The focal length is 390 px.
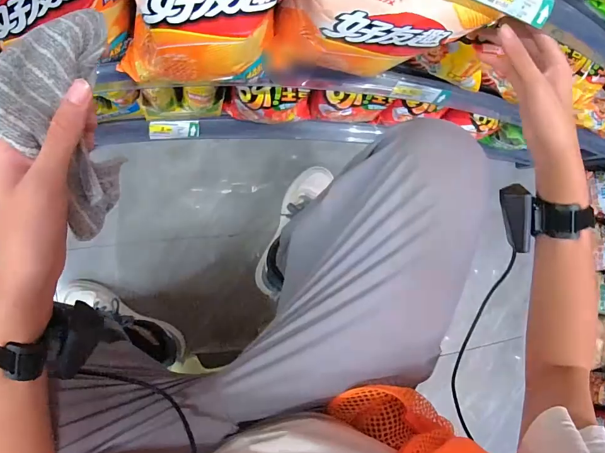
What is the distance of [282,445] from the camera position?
0.317 metres

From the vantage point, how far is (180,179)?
0.757 metres

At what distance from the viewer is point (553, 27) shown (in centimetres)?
28.8

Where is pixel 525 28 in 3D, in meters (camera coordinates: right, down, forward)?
(0.224, -0.214, 0.313)

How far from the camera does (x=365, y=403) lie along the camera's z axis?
0.397 m

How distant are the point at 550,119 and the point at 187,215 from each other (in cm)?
65.4

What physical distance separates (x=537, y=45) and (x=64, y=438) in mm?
639

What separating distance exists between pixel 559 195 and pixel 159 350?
25.35 inches

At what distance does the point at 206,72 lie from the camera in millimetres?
354

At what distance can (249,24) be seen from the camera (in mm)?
293

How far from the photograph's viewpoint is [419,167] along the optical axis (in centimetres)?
34.6

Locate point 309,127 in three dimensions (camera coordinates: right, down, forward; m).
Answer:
(0.015, -0.208, 0.795)

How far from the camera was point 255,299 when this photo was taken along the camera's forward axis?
0.786 meters

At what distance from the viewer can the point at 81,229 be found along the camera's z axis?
264 mm

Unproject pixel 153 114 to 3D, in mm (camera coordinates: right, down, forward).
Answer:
(-265, -209, 642)

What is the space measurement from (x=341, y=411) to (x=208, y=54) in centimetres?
40.5
